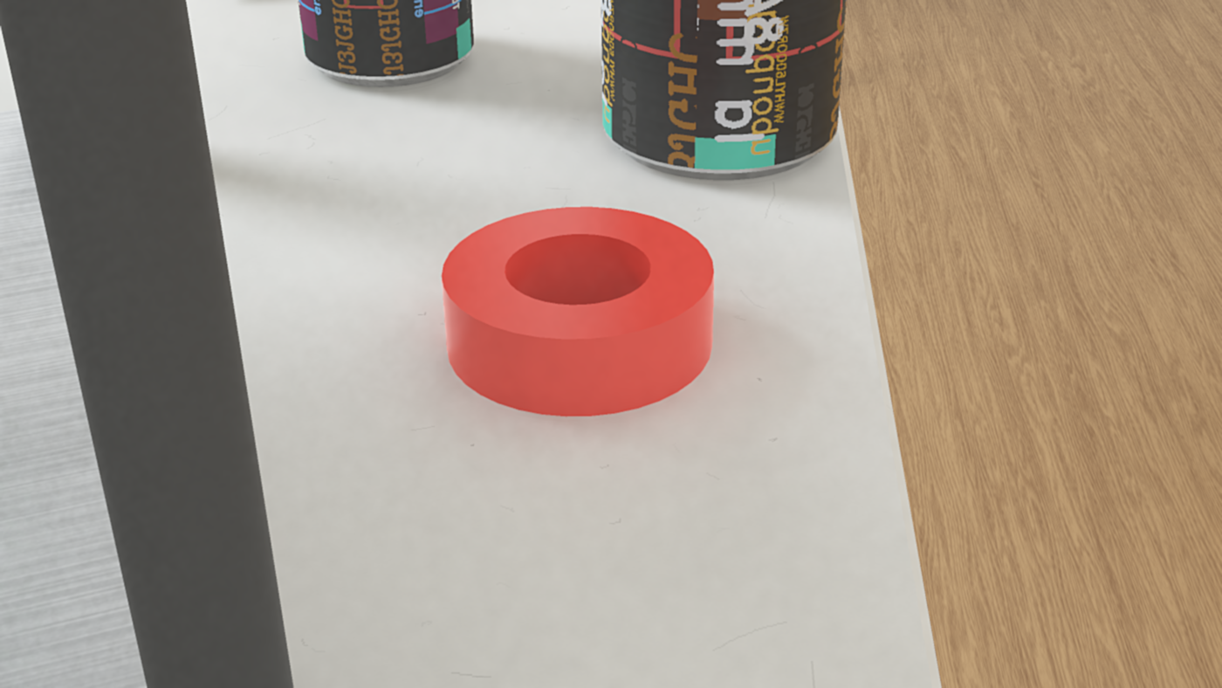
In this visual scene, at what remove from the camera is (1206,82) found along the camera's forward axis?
2.412 m

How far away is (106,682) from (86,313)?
8.4 cm

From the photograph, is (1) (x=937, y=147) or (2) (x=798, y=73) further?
(1) (x=937, y=147)

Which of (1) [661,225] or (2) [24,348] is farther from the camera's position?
(1) [661,225]

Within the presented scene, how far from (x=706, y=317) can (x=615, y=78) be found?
0.108 meters

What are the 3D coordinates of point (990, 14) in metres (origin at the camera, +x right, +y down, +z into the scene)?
(0.631, -0.548, 2.669)

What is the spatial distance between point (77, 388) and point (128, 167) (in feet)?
0.507

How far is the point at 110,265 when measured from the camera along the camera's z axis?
18.6 centimetres

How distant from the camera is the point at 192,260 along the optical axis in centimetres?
19.0

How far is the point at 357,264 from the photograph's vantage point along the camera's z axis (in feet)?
1.288

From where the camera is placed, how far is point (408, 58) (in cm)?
48.0

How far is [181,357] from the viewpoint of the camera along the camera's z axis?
0.637 ft

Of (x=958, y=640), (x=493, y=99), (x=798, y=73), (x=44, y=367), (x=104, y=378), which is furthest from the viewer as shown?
(x=958, y=640)

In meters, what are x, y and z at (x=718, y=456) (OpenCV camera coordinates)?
(0.022, 0.023, 0.323)

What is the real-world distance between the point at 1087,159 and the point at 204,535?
6.955 feet

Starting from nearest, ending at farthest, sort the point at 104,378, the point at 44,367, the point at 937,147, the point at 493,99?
the point at 104,378 → the point at 44,367 → the point at 493,99 → the point at 937,147

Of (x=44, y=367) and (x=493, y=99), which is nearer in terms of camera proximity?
(x=44, y=367)

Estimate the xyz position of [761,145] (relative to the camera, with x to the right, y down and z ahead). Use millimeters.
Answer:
(40, -52, 421)

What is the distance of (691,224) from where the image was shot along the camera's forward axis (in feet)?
1.340

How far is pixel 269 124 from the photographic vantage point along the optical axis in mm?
465

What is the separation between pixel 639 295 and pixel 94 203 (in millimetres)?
171

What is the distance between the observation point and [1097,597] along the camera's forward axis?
142.2 centimetres

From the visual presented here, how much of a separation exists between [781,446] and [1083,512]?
127.7 cm
